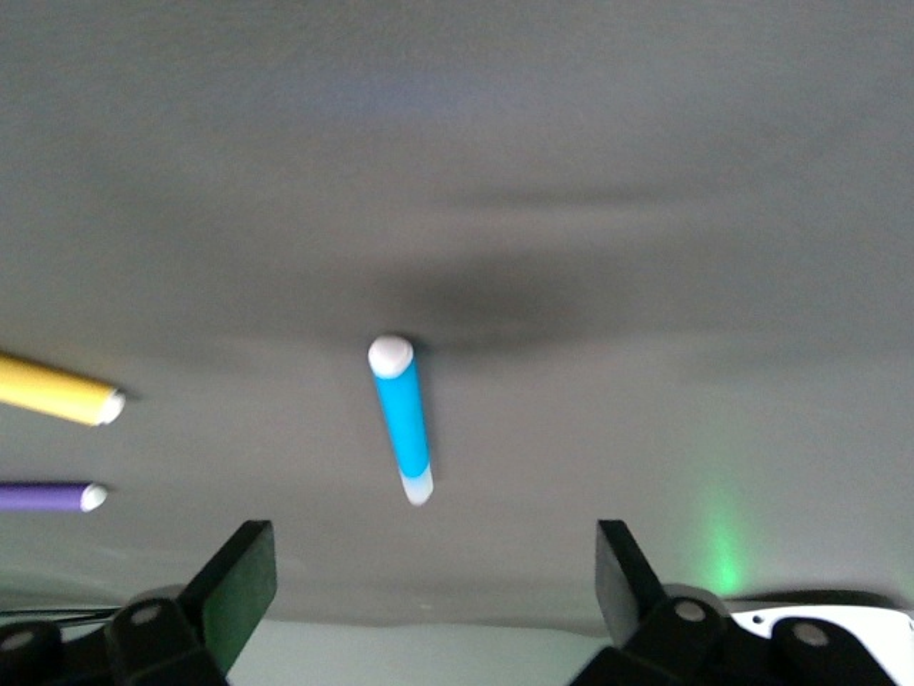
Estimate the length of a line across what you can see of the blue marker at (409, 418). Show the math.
Physical span ≈ 1.4 cm
Edge pixels: (387, 423), (423, 416)
Span in the image = √((423 − 387)² + (423 − 416)²) = 37 px
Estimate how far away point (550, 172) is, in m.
0.133
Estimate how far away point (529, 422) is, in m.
0.236
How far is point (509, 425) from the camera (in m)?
0.240
